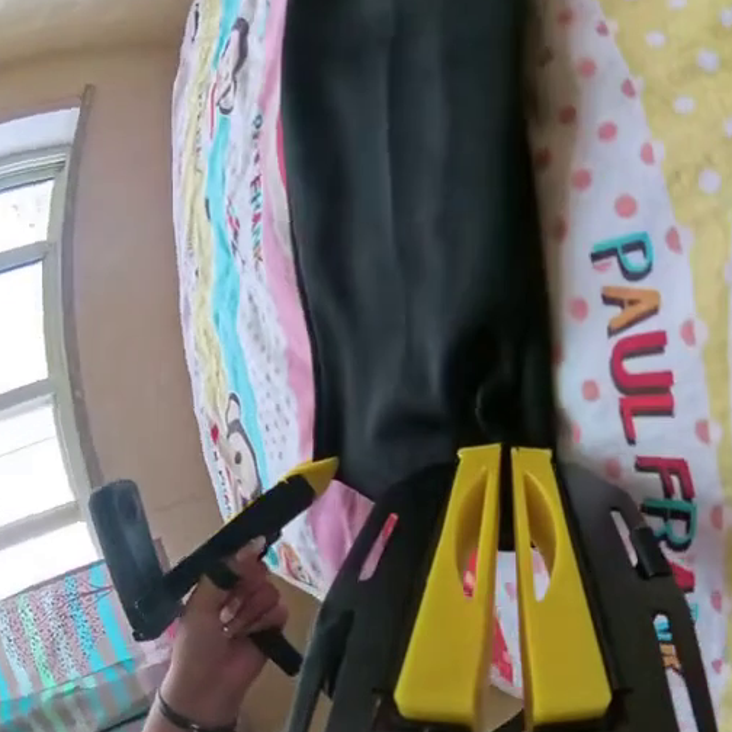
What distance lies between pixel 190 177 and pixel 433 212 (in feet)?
2.115

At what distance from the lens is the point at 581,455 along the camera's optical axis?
0.133 metres

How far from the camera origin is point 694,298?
0.094 metres

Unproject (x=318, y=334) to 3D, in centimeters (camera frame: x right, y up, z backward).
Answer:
(-3.2, 2.2, -28.5)

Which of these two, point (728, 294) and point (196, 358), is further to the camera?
point (196, 358)

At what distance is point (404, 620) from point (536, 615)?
0.083ft

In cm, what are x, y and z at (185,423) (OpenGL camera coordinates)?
(-49.5, -13.0, -108.1)

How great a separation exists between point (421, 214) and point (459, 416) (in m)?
0.091

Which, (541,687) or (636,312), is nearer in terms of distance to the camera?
(541,687)

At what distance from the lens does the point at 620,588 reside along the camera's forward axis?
58mm

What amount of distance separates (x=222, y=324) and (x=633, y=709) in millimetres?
561

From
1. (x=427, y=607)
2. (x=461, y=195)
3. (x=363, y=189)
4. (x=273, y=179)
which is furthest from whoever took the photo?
(x=273, y=179)

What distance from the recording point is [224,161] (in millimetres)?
502

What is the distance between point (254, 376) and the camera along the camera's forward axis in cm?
45.9

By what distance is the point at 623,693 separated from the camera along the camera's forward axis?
0.041m

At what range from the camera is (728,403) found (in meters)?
0.084

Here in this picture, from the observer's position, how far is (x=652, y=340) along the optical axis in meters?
0.107

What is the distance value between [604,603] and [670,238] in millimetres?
108

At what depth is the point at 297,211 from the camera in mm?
282

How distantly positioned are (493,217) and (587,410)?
81 mm

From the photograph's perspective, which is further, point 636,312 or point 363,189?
point 363,189

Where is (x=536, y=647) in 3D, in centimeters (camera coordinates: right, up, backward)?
(2.7, -4.7, -5.3)

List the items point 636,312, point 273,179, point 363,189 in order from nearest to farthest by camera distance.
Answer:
1. point 636,312
2. point 363,189
3. point 273,179
